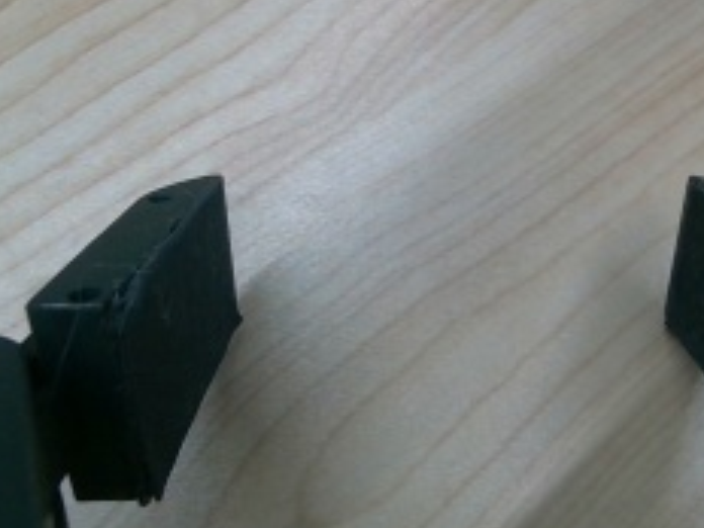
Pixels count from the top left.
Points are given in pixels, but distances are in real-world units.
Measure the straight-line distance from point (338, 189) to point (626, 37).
My estimate is 0.065 m.
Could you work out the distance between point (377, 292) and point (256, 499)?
approx 0.035 m
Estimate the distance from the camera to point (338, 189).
It's about 0.114 m away.
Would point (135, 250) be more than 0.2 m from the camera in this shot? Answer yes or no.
no
